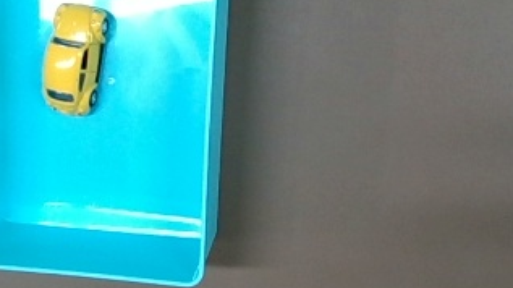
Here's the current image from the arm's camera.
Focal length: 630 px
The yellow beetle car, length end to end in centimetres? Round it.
approx. 10 cm
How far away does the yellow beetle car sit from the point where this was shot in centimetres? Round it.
approx. 58 cm
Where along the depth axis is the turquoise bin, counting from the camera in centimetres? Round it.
approx. 63 cm
